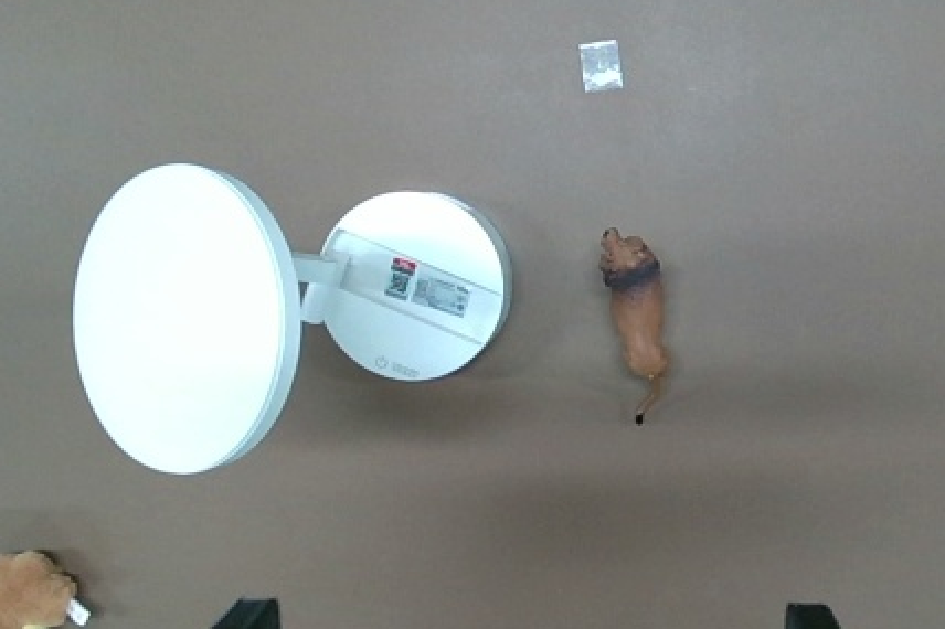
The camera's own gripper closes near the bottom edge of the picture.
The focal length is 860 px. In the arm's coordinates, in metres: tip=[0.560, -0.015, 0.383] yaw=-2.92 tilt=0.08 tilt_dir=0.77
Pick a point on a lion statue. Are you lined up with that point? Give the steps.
Lion statue: at (639, 325)
Going straight down, the gripper lands at: (614, 326)
Gap right in the image ≈ 0.015 m
Gap up in the image ≈ 0.002 m
Image right, in the arm's axes = (cos(yaw), sin(yaw)) = (cos(-2.92), sin(-2.92)) = (-0.976, -0.220)
Image up, in the arm's axes = (-sin(yaw), cos(yaw)) = (0.220, -0.976)
Move = gap right × image right + gap up × image up = 0.015 × (-0.976, -0.220) + 0.002 × (0.220, -0.976) = (-0.014, -0.005) m
Goal = tip + move = (0.560, -0.015) + (-0.014, -0.005) = (0.546, -0.020) m
Distance to move = √((-0.014)² + (-0.005)²) = 0.015 m
Lined up (within 0.02 m)? 0.015 < 0.02, so yes
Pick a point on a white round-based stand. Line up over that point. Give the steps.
White round-based stand: at (418, 285)
Going straight down, the gripper lands at: (614, 326)
Gap right in the image ≈ -0.122 m
Gap up in the image ≈ 0.024 m
Image right, in the arm's axes = (cos(yaw), sin(yaw)) = (cos(-2.92), sin(-2.92)) = (-0.976, -0.220)
Image up, in the arm's axes = (-sin(yaw), cos(yaw)) = (0.220, -0.976)
Move = gap right × image right + gap up × image up = -0.122 × (-0.976, -0.220) + 0.024 × (0.220, -0.976) = (0.124, 0.003) m
Goal = tip + move = (0.560, -0.015) + (0.124, 0.003) = (0.684, -0.012) m
Distance to move = √(0.124² + 0.003²) = 0.124 m
Already lined up (within 0.02 m)? 0.124 ≥ 0.02, so no
